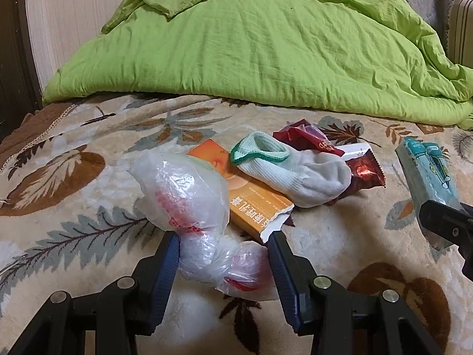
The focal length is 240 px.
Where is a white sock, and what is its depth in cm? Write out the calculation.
Pixel: (312, 177)
Endpoints: (230, 153), (345, 189)
Apparent size = √((345 − 230)² + (189 − 153)²) = 121 px
Actual size ≈ 10.3 cm
Distance from the camera = focal length × actual size ÷ apparent size = 240 × 10.3 ÷ 121 = 20.4 cm
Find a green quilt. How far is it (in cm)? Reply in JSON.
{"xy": [256, 27], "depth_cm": 41.6}
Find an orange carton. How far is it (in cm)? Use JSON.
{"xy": [259, 208], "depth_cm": 18.5}
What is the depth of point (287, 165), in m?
0.198
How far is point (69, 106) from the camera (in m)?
0.433
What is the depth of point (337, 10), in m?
0.476
